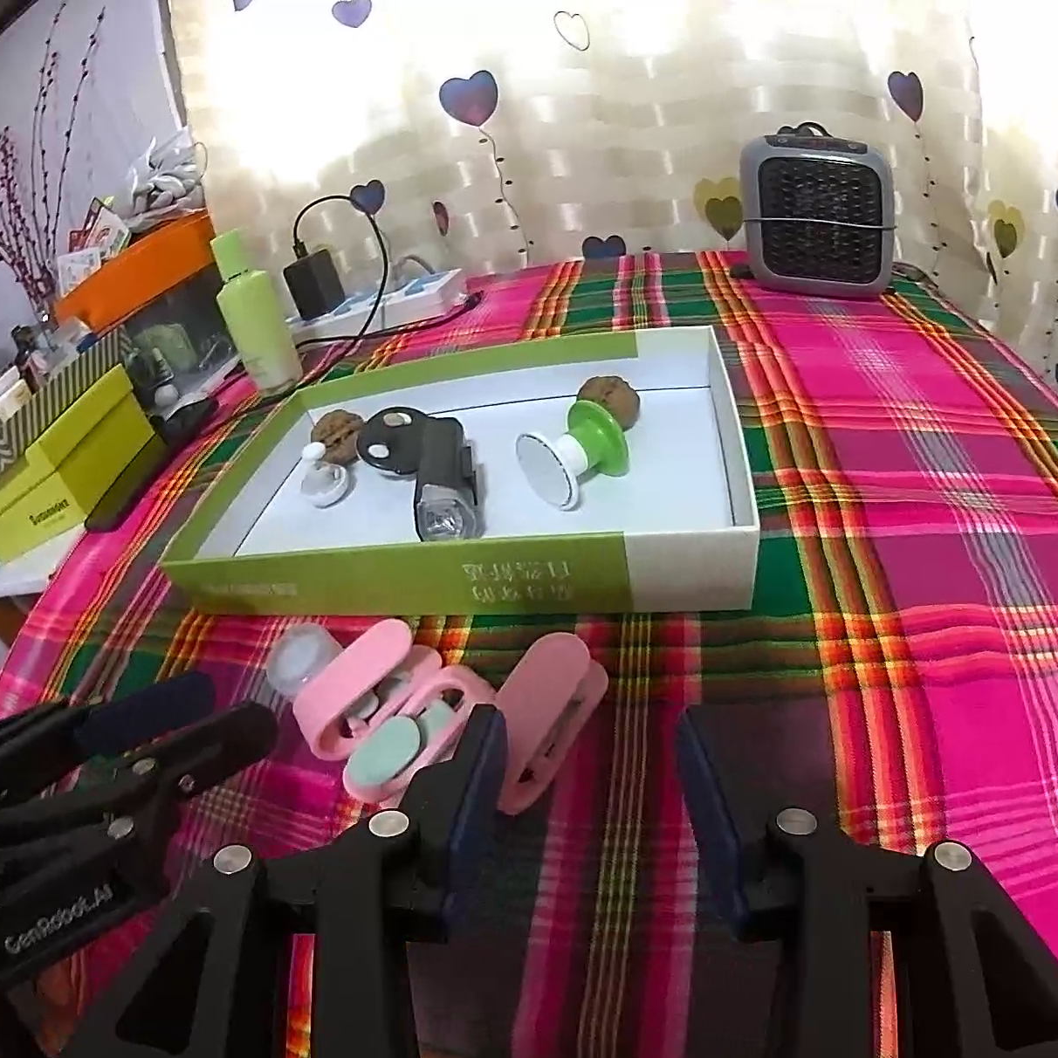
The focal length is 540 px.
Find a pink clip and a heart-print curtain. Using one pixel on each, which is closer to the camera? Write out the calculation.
Pink clip: pixel (547, 725), depth ~ 12.7 cm
Heart-print curtain: pixel (591, 132), depth ~ 39.9 cm
Comparison: 12.7 < 39.9
Closer: pink clip
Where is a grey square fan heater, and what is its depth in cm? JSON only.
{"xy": [822, 219], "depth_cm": 29.6}
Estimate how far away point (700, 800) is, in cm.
9.2
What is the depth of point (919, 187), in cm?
39.0
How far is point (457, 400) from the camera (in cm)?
27.6
